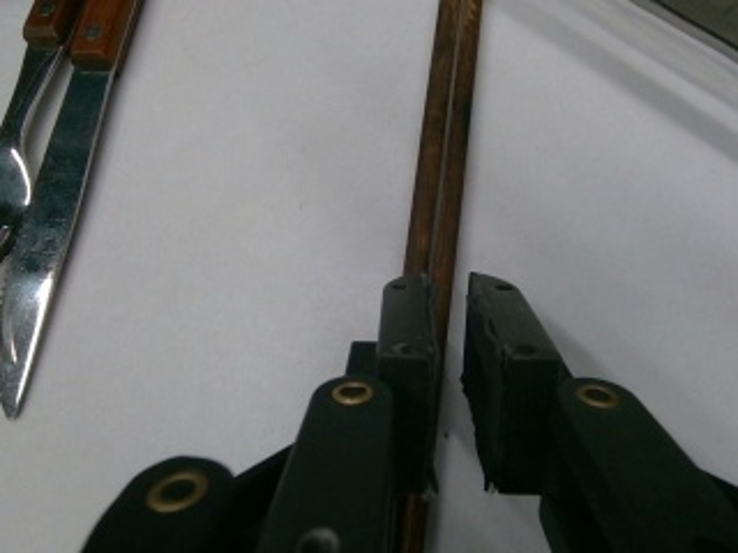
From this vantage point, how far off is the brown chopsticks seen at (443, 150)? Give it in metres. The depth is 0.140 metres.
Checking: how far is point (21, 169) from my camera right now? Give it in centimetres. Somewhere near 15.2 centimetres.
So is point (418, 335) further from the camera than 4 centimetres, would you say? Yes.
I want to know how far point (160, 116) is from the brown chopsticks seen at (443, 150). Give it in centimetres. My estimate is 8.9 centimetres.
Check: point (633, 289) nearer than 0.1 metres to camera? No.
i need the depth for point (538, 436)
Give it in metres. Maybe 0.071 metres.
